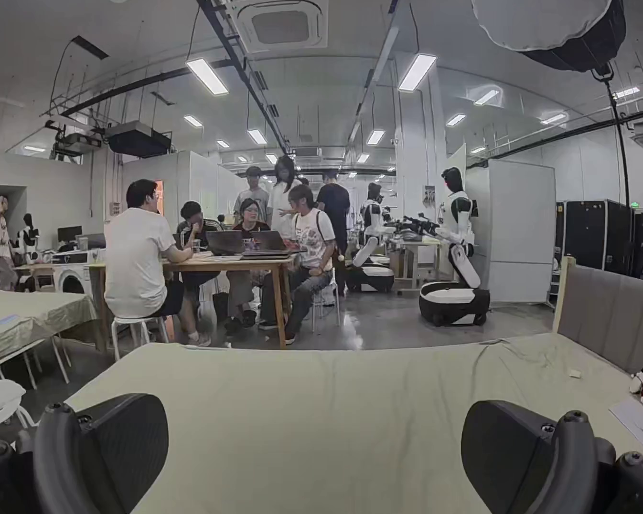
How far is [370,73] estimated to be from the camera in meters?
5.598

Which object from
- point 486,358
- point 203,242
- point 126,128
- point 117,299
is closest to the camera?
point 486,358

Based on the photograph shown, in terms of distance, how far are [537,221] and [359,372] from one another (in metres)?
3.147

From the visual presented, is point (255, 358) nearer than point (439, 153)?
Yes

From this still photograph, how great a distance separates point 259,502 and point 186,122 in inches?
334.44

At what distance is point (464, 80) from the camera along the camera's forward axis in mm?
5436

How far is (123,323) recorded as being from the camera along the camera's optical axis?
1.305 metres

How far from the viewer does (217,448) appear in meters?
0.489

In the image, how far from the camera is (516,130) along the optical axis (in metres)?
6.464

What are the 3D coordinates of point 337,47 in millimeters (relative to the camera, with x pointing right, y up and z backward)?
(364, 4598, -4808)

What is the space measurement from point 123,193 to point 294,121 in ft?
17.981

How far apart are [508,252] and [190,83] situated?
24.486ft

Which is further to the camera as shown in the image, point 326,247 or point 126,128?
point 126,128

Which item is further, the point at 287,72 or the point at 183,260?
the point at 287,72

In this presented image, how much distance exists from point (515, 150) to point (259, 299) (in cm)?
864.7

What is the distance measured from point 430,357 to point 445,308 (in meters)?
1.618

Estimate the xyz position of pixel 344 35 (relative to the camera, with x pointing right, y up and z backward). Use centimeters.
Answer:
(49.0, 447.3, -428.8)

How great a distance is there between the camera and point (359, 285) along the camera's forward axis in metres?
3.723

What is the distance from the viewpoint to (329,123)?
7.847 m

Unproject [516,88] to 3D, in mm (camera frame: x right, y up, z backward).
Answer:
(5347, 4710, -5299)

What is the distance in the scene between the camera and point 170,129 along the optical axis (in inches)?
251.42

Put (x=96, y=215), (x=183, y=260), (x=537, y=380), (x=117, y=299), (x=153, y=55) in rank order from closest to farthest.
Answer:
(x=537, y=380)
(x=117, y=299)
(x=183, y=260)
(x=153, y=55)
(x=96, y=215)

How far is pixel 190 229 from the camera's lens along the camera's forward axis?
2.542 meters
